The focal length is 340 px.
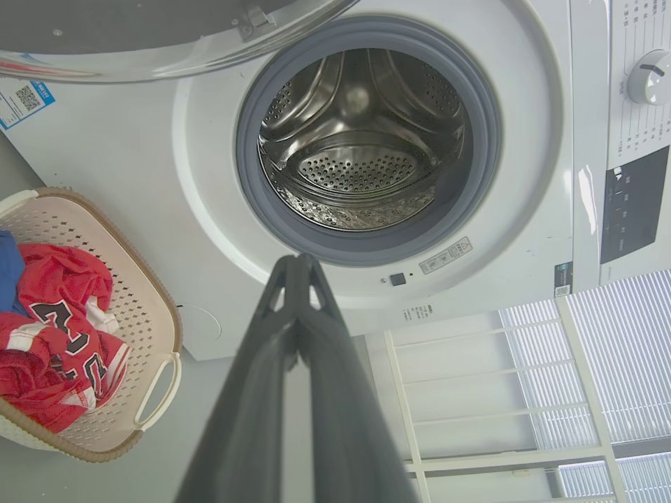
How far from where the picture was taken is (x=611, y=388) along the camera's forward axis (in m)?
1.535

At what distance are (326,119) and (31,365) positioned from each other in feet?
2.303

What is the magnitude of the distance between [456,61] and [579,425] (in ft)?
5.800

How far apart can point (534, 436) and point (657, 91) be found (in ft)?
5.443

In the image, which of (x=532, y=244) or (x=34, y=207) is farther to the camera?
(x=532, y=244)

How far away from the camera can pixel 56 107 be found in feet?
1.359

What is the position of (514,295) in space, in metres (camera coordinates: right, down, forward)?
(0.285, 0.071, 0.565)

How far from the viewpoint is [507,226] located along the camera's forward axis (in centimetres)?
50.2

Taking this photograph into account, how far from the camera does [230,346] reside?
68.8cm

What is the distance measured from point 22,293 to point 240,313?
0.322 m

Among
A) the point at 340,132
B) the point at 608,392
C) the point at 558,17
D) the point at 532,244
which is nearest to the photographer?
the point at 558,17

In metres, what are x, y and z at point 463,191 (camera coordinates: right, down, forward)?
(0.175, -0.083, 0.482)

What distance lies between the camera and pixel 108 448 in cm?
38.1

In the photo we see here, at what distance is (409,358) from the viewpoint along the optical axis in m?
1.879

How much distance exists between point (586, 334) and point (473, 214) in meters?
1.490

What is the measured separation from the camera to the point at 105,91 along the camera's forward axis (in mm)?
399

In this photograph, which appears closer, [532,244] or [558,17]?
[558,17]

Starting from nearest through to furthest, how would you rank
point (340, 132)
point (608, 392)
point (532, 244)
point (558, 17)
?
1. point (558, 17)
2. point (532, 244)
3. point (340, 132)
4. point (608, 392)

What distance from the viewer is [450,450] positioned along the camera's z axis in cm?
168.7

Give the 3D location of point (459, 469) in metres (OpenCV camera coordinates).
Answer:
(0.584, 1.032, 1.656)

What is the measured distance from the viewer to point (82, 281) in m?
0.446

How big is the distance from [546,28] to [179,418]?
851 mm

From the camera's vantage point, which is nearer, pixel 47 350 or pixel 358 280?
pixel 47 350
